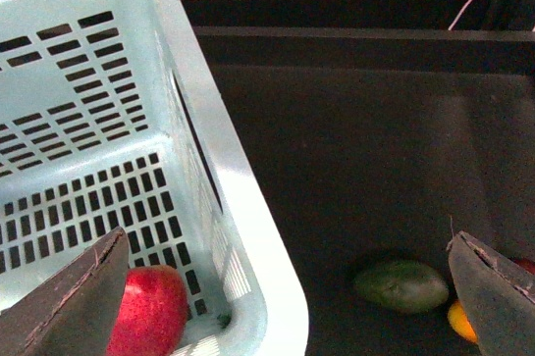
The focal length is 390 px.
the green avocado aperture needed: 5.8 cm
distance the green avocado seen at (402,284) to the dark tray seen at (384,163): 21.0 cm
